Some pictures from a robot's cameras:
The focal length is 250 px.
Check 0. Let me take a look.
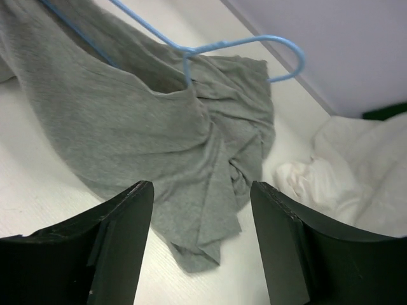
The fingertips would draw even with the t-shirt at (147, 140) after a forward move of 181 mm.
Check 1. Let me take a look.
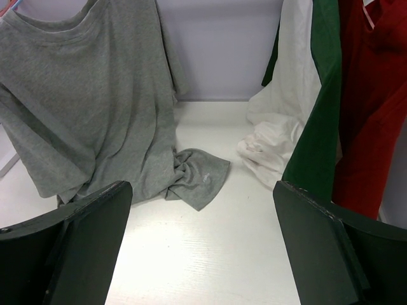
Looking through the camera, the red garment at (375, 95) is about 353 mm away.
